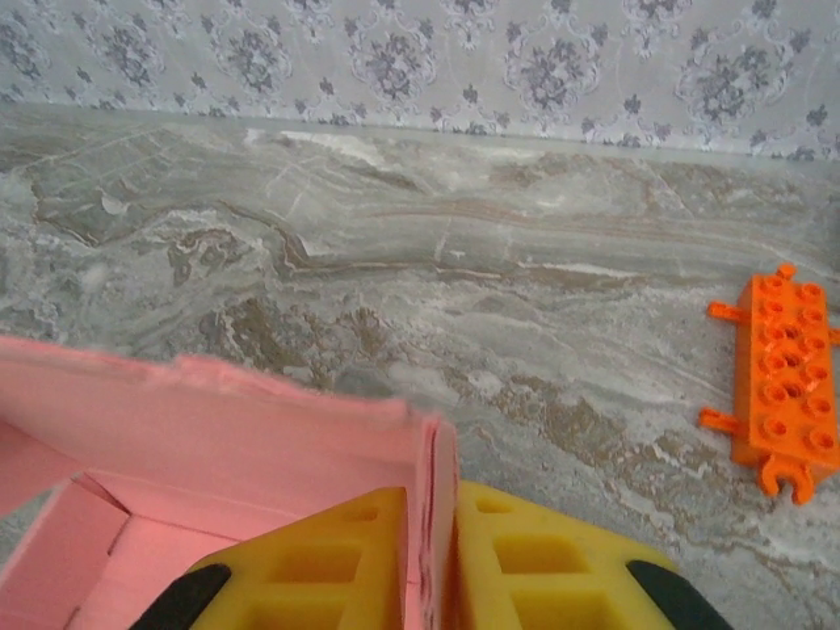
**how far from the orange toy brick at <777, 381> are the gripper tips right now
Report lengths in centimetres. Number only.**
19.5

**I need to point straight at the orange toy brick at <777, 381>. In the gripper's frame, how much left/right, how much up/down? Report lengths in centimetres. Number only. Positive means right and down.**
(15.1, 4.6)

